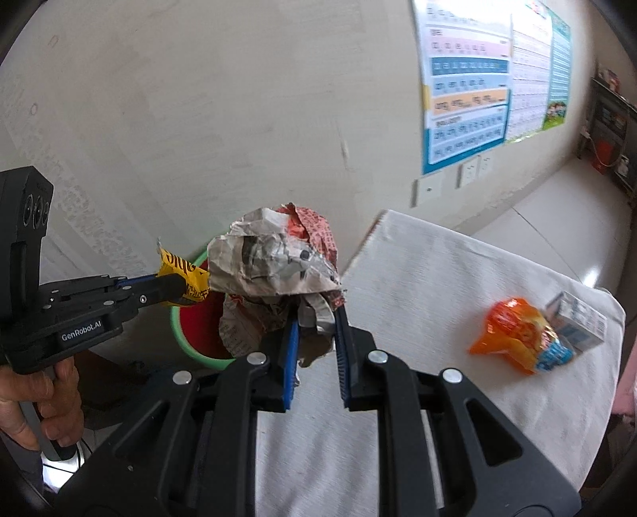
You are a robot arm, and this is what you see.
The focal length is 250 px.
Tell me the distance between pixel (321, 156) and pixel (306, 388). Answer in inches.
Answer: 14.4 in
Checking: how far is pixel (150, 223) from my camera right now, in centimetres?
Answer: 36.0 cm
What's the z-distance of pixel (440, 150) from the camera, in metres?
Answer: 0.502 m
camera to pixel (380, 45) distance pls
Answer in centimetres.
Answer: 28.9 cm
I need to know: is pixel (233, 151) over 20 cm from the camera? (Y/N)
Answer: Y
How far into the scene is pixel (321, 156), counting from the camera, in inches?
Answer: 16.2 in
